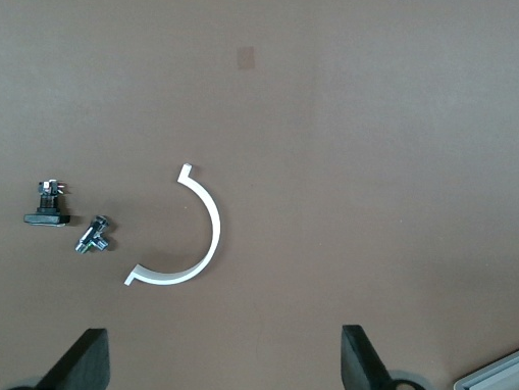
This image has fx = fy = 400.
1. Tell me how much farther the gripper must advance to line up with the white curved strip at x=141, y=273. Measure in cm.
38.9 cm
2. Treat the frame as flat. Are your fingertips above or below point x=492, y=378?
above
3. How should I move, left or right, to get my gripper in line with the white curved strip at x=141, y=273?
left
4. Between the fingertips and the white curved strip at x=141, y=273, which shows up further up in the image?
the white curved strip at x=141, y=273
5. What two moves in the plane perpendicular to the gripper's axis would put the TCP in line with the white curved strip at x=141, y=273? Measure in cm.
14.8 cm left / 9.6 cm down
